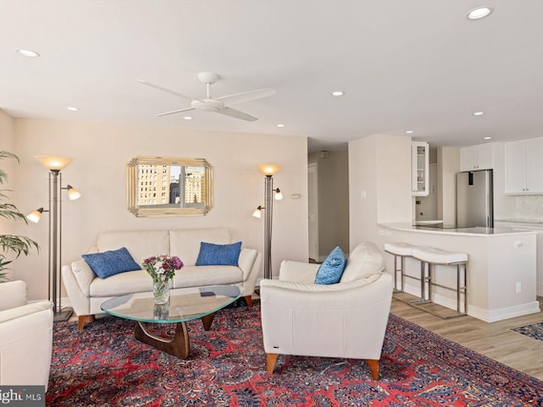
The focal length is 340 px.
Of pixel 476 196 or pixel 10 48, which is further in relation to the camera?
pixel 476 196

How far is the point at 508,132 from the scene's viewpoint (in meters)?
5.15

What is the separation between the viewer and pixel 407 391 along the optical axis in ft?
7.62

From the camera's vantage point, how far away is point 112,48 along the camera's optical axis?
2.41 metres

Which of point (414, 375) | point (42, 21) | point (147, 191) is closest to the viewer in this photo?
point (42, 21)

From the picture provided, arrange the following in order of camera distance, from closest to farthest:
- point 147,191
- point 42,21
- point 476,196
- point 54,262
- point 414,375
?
1. point 42,21
2. point 414,375
3. point 54,262
4. point 147,191
5. point 476,196

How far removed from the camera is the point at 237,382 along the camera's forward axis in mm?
2502

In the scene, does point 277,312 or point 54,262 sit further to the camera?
point 54,262

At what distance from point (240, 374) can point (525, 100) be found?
12.9 feet

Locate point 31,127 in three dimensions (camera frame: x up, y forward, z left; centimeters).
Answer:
(97, 442, 303)

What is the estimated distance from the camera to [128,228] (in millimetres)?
4819

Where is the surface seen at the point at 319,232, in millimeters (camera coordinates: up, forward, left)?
(-618, 7298, -1034)

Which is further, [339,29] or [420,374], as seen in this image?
[420,374]

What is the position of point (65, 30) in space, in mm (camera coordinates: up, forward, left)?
(1085, 2172, 1286)

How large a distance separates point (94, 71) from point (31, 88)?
92 cm

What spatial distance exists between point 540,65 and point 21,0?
3539 mm

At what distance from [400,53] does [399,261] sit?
348 centimetres

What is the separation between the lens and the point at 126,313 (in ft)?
9.29

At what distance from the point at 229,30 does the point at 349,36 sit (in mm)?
777

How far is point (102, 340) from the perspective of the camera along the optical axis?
335cm

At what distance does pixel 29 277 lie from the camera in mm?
4438

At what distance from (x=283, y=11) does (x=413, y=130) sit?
12.4 feet

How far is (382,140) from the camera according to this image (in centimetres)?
543
